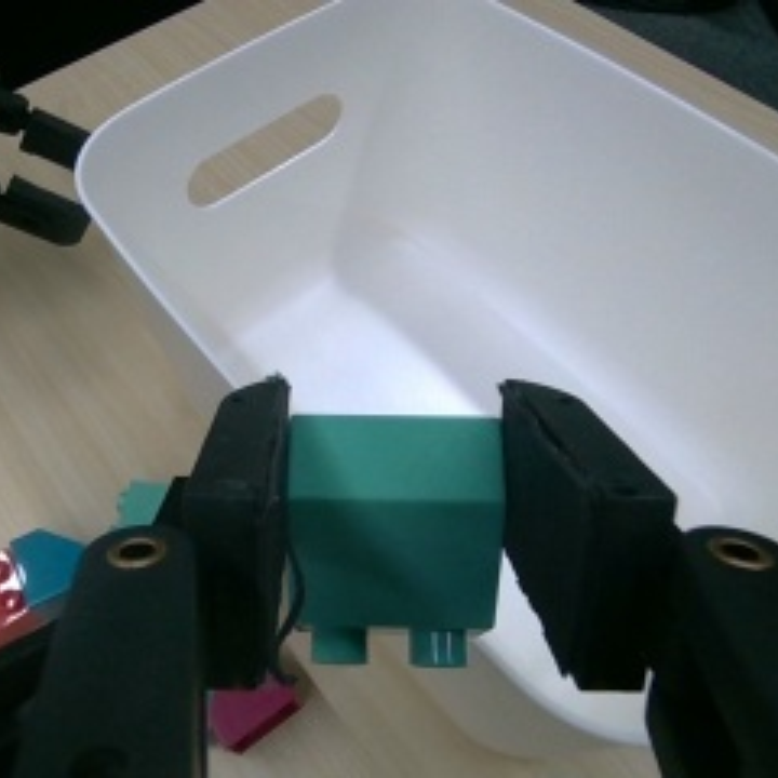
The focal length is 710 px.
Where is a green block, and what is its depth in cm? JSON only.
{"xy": [393, 530], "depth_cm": 9.3}
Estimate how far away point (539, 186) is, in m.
0.312
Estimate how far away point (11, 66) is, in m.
0.595
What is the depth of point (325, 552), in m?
0.095
